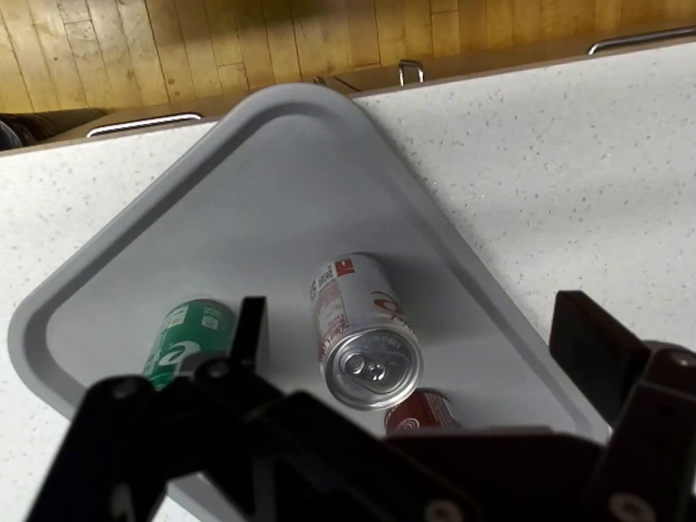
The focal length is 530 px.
### depth of point 78,106
44.1 in.

### delta depth the wooden floor at pixel 167,51 vs point 603,465?
40.3 in.

### Does point 366,54 or point 255,250 sit farther from the camera?
Point 366,54.

### Estimate how far from the lens point 372,289 is.
12.5 in.

### How far away from the viewer does point 615,235 sit?
15.7 in.

### please estimate depth for point 31,366
14.3 in.

